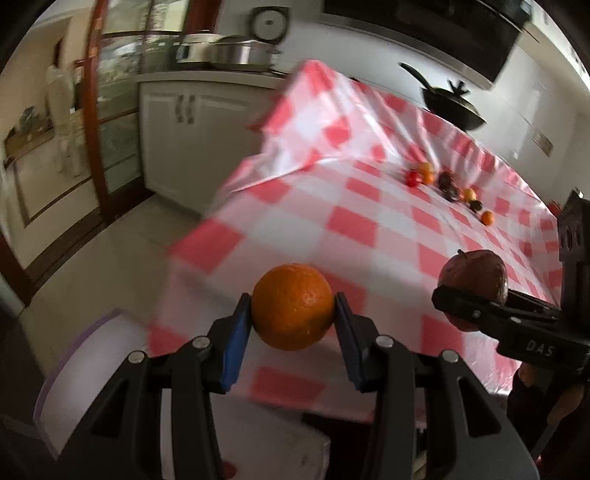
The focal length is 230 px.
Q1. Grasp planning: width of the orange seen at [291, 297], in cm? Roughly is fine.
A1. 4 centimetres

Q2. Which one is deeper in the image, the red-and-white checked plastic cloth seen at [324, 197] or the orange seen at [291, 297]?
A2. the red-and-white checked plastic cloth

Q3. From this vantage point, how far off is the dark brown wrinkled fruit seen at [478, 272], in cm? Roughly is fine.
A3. 12 centimetres

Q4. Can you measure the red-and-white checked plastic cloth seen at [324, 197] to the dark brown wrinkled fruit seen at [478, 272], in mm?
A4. 199 millimetres

